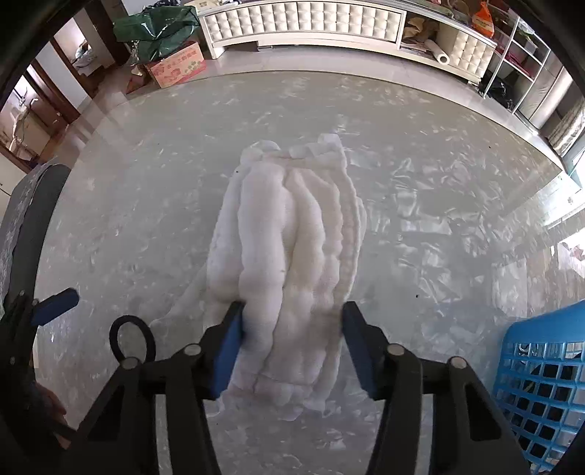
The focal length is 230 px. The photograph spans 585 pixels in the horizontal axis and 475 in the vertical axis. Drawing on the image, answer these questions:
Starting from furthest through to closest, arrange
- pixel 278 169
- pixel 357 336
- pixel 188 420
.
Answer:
pixel 278 169 > pixel 357 336 > pixel 188 420

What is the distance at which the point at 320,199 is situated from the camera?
4.78 inches

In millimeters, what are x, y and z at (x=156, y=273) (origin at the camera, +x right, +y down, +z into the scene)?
(-93, 16, 130)

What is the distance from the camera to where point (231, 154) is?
15.3 cm

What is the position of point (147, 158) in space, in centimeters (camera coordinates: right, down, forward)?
(-13.8, -8.5, 16.5)

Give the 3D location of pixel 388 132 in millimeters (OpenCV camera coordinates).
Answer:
(74, -92, 149)

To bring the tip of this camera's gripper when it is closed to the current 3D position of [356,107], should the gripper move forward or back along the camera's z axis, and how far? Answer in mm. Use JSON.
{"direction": "forward", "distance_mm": 31}

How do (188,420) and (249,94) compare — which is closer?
(188,420)

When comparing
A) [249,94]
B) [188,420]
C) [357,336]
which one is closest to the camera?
[188,420]

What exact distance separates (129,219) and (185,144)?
0.262 ft

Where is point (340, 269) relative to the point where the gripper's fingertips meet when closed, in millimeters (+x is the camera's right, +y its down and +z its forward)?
(22, -26, -17)

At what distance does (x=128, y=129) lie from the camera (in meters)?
0.188

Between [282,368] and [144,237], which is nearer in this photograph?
[282,368]

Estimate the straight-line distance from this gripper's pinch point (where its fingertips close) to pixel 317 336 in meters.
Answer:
0.028

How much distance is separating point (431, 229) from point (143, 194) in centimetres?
21.8

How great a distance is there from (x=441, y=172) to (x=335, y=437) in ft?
0.628

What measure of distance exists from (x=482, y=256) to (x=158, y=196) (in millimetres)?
244

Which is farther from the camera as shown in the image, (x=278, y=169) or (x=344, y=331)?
(x=278, y=169)

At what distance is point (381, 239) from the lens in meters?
0.124

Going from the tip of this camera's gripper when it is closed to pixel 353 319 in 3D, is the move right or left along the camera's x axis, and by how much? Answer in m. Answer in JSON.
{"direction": "right", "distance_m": 0.025}

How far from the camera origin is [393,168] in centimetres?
13.8

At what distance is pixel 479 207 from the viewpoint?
0.410ft

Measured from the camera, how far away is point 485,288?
4.25 inches

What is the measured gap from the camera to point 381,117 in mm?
155

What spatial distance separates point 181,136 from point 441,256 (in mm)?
228

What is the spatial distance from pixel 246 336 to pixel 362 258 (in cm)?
7.5

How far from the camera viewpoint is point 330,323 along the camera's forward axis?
0.106 m
